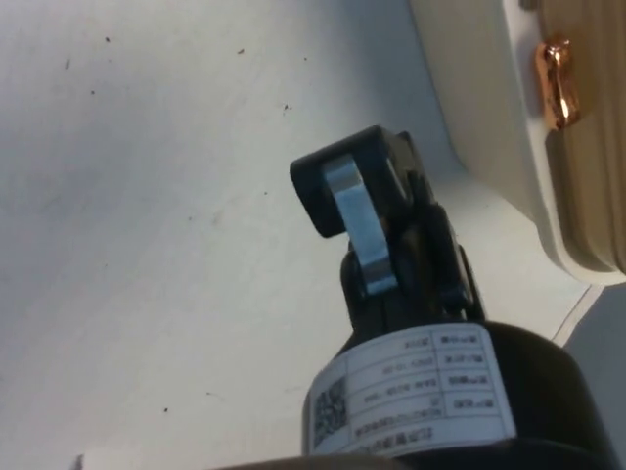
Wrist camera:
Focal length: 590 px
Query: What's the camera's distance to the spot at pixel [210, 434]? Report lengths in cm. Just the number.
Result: 49.1
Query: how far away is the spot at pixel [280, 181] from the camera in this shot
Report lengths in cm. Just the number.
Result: 40.2
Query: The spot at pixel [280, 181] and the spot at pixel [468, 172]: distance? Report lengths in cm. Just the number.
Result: 15.1
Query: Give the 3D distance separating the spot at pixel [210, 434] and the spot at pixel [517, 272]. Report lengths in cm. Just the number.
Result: 30.3
